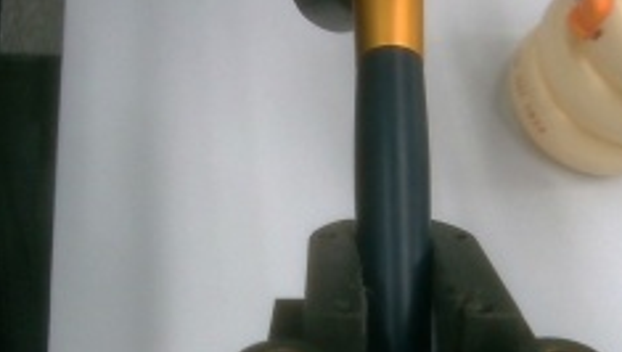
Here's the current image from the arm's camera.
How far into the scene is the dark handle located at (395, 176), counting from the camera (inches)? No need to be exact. Roughly 4 inches.
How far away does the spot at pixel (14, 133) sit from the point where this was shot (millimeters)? Roughly 368 millimeters.
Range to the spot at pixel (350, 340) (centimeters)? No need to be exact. Roughly 7 centimeters.
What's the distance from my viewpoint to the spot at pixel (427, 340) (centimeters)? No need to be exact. Roughly 9 centimeters.
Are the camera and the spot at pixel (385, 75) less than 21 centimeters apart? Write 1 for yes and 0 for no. 1
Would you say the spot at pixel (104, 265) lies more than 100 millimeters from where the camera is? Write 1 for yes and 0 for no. 1
